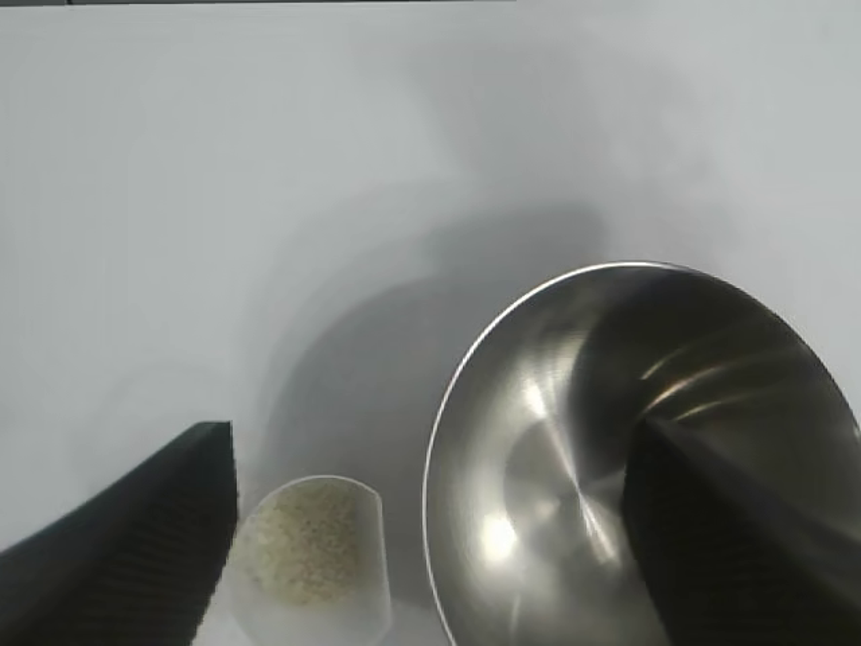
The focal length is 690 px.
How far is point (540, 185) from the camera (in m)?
0.42
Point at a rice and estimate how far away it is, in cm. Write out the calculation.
Location: (297, 544)
Opposite edges: (294, 485), (300, 604)
Size in pixels = √((300 − 294)² + (604 − 485)²) = 119 px
Physical size ≈ 5.8 cm
Depth = focal length × physical size / size in pixels = 690 × 5.8 / 119 = 33.6 cm
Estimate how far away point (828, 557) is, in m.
0.08
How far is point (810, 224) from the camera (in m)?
0.46
